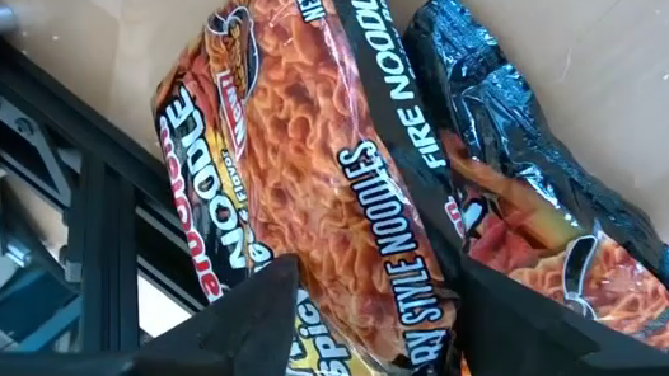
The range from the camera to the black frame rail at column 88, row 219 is 6.9 inches.
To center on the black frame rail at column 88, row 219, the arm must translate left.
